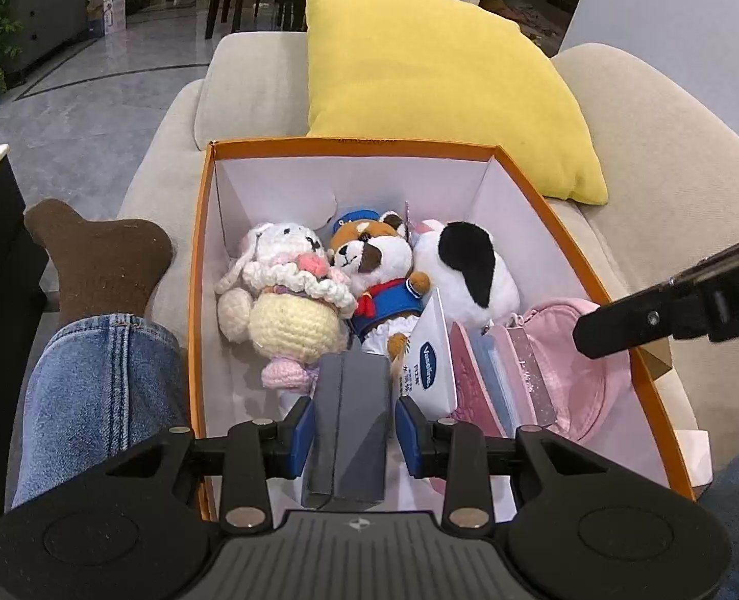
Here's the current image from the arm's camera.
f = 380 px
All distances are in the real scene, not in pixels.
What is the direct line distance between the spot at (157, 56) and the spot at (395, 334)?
2.785 metres
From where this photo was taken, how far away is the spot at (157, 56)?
1.936 metres
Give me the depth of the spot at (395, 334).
0.242 metres
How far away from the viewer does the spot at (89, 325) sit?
0.222 metres
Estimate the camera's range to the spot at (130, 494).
0.058 metres
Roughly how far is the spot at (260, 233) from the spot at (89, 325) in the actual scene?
0.147 metres
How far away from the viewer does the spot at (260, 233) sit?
0.280 metres
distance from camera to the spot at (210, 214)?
0.243 metres
